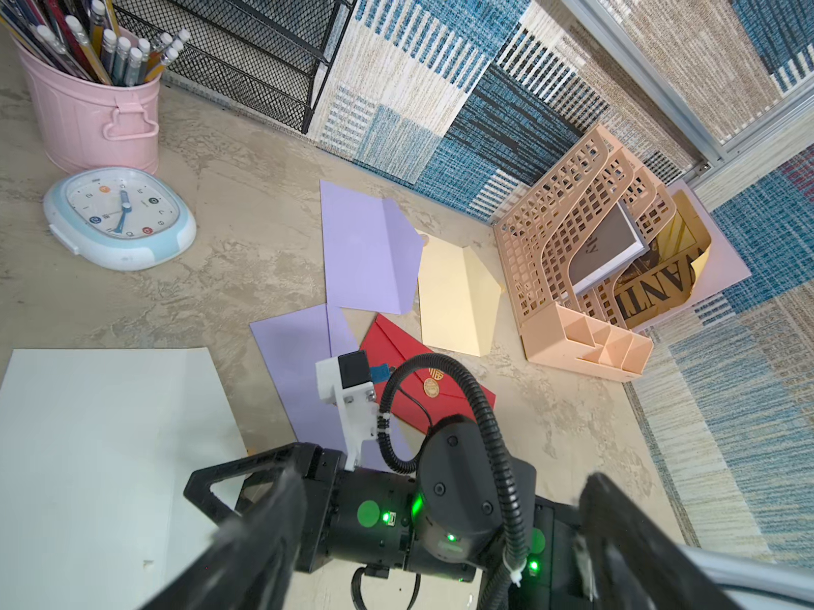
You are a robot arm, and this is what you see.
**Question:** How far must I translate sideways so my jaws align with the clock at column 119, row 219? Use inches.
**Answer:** Looks like 12.1 in left.

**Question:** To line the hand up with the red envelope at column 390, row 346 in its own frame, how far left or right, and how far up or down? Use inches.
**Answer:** It's 3.0 in left and 6.9 in down in the gripper's frame.

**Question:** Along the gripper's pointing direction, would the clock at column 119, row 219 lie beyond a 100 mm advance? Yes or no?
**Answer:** yes

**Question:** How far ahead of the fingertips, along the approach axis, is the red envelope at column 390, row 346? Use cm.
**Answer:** About 31.9 cm, forward only.

